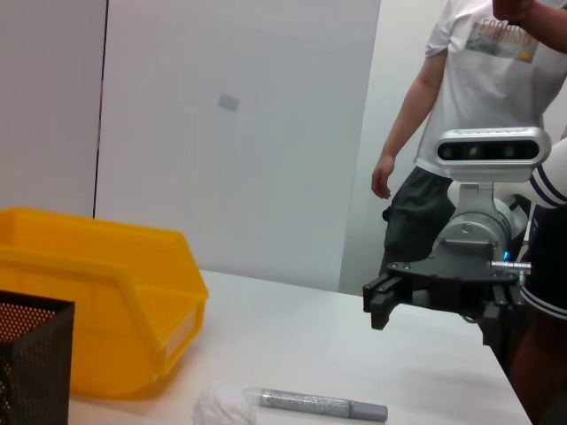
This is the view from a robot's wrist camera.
Prompt: How far does the camera sit from the surface at (366, 366)?
Response: The surface at (366, 366) sits about 22.6in away.

Prompt: Note to self: check how much farther the surface at (230, 157) is from the camera than the surface at (258, 397).
Response: Looks like 13.2in.

Prompt: Give me the range from the camera to the surface at (290, 303).
Response: It's 29.1in away.

Prompt: What's farther from the viewpoint: the surface at (260, 330) or the surface at (115, 205)?
Response: The surface at (115, 205) is further.

Prompt: Distance from camera to the surface at (205, 145): does it exceed 20in? (yes/no)
Response: Yes

